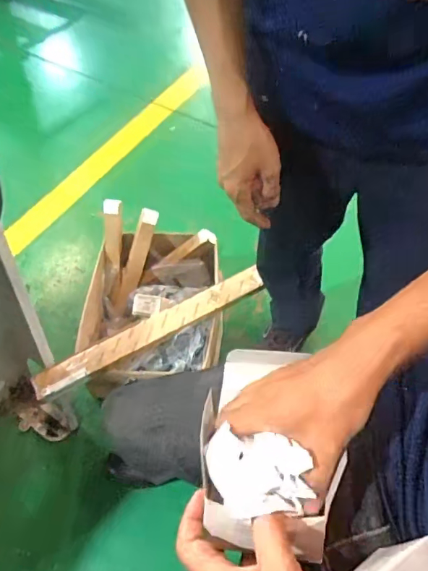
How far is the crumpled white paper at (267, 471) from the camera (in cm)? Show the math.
Edge pixels: (206, 465), (313, 465)
True span ~ 8.9 cm
Span in the image = 313 - 206 = 107 px
Focal length ~ 450 px
Distance = focal length * true span / span in the image = 450 * 8.9 / 107 = 37.4 cm
